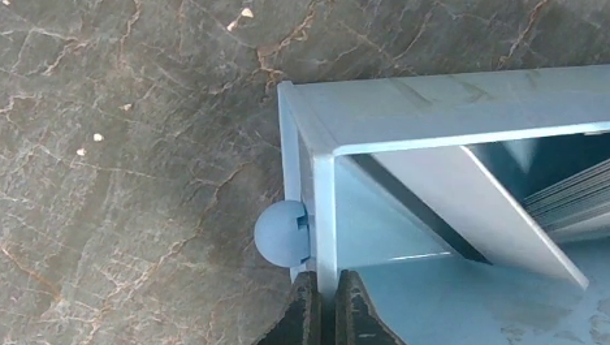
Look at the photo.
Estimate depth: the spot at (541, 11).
It's 7.3 in away.
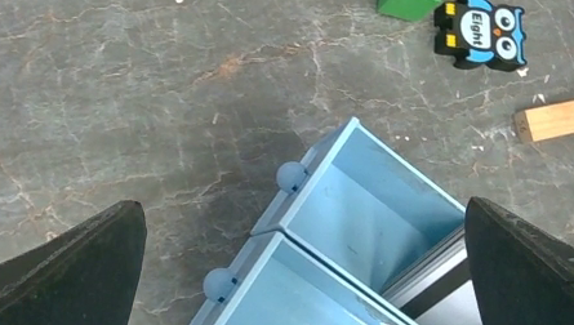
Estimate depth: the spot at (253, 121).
It's 14.6 in away.
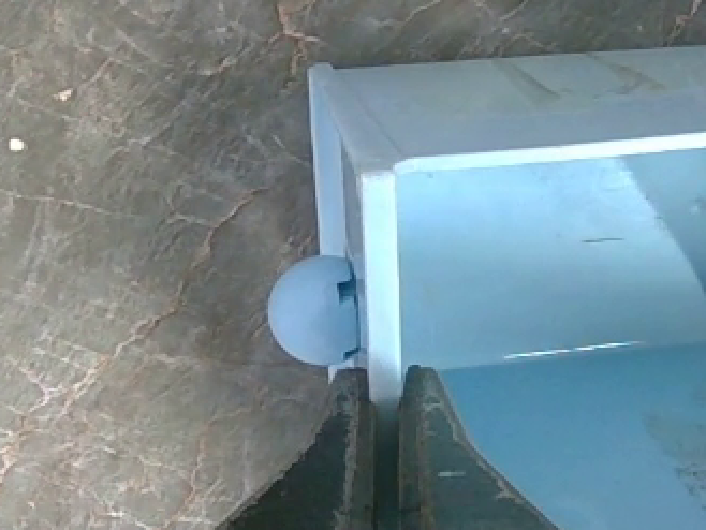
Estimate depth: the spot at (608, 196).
It's 7.7 in away.
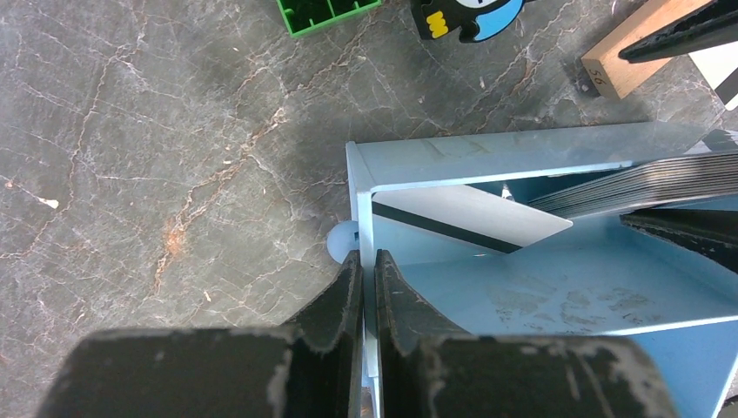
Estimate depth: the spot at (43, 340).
It's 8.1 in away.
